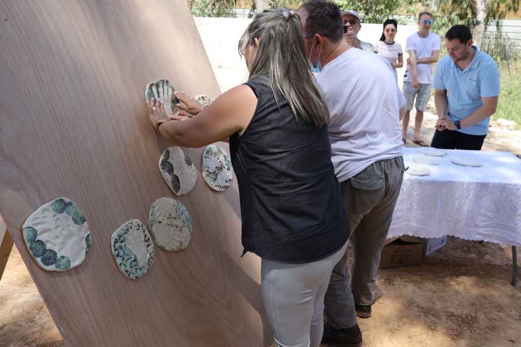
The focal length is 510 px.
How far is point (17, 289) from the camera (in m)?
3.021
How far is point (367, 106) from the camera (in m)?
2.219
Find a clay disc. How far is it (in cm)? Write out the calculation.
Pixel: (57, 235)
Edges: (51, 201), (63, 270)
Apparent span = sqrt((63 - 51)^2 + (270 - 201)^2) = 70 px
Physical span ≈ 22.7 cm
Depth = focal length * physical span / apparent span = 510 * 22.7 / 70 = 165.4 cm
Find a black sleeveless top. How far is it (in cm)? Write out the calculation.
Pixel: (286, 184)
Edges: (261, 77), (306, 260)
Apparent span = sqrt((306 - 261)^2 + (260 - 77)^2) = 188 px
Physical span ≈ 66.4 cm
Depth = focal length * physical span / apparent span = 510 * 66.4 / 188 = 180.1 cm
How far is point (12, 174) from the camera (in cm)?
156.5
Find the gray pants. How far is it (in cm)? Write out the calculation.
Pixel: (365, 237)
Edges: (339, 328), (384, 160)
Apparent span = sqrt((384 - 339)^2 + (328 - 160)^2) = 174 px
Physical span ≈ 84.4 cm
Depth = focal length * physical span / apparent span = 510 * 84.4 / 174 = 247.4 cm
